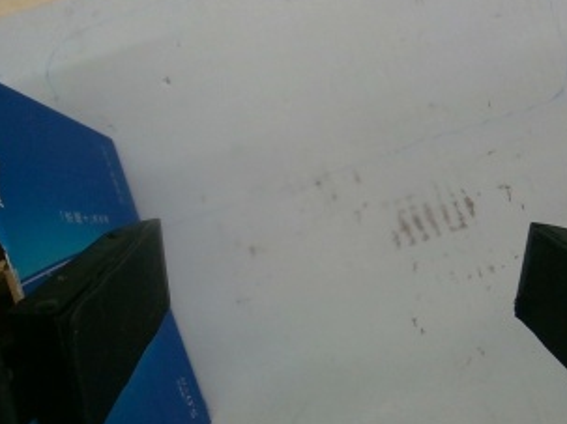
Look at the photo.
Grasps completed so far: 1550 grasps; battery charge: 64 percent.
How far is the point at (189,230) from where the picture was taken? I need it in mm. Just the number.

334

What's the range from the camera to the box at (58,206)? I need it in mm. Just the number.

222

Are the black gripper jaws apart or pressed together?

The gripper jaws are apart.

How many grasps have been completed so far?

1550 grasps have been completed so far.

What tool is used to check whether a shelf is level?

A spirit level.

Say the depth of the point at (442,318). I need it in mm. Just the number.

325

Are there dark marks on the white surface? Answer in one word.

Yes

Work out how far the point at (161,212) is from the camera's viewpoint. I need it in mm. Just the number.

335

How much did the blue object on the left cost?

Can't tell from the photo.

